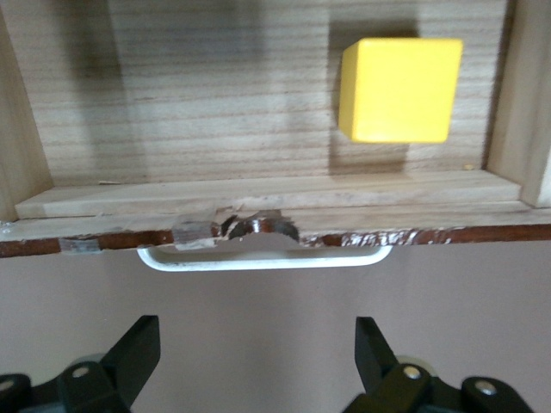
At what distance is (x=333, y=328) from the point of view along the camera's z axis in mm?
408

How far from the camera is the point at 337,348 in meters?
0.417

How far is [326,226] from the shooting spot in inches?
6.81

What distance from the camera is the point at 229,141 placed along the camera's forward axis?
219mm

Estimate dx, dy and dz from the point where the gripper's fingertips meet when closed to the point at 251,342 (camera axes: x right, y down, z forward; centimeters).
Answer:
(-2.3, 10.4, 25.3)

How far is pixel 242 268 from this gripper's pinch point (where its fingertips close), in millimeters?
57

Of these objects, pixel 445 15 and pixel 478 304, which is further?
pixel 478 304

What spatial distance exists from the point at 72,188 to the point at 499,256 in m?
0.425

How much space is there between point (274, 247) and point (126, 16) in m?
0.164

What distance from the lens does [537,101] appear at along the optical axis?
0.176 m

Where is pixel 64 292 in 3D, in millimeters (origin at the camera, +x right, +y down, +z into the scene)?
(-259, 99, 401)

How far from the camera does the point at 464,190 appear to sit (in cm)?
19.0

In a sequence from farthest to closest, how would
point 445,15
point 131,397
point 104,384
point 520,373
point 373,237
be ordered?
point 520,373, point 445,15, point 373,237, point 131,397, point 104,384

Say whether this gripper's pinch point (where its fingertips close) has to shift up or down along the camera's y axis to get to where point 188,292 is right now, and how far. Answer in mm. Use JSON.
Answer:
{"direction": "down", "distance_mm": 36}

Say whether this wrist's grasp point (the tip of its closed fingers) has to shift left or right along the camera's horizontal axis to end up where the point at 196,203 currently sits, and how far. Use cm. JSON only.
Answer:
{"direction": "left", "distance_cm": 3.7}

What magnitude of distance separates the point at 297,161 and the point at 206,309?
257mm

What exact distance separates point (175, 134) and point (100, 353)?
0.353 meters

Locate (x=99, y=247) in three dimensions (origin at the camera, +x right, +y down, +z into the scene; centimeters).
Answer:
(-9.3, 1.9, 17.2)

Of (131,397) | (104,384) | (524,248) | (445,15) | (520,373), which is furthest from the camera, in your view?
(520,373)

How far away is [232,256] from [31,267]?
31.9 cm

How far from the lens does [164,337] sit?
0.418 metres

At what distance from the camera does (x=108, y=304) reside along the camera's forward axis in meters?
0.405

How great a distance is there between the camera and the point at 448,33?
0.641 ft

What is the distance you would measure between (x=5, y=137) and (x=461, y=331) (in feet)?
1.575

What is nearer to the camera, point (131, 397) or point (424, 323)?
point (131, 397)

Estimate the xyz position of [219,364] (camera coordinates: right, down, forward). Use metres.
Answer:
(-0.075, 0.199, 0.428)
